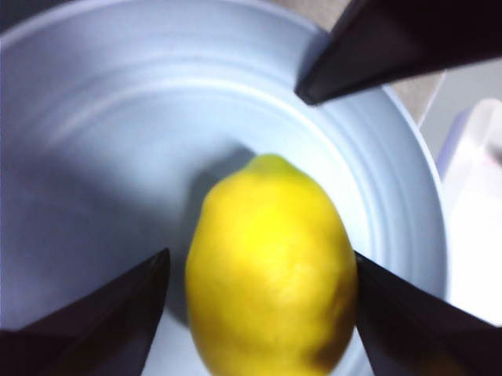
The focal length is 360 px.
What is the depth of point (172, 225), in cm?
15.3
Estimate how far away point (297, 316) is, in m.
0.090
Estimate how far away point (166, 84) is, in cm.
15.3
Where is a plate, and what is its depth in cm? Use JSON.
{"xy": [136, 102], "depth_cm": 15.1}
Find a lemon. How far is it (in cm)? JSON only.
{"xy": [271, 276], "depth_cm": 9.2}
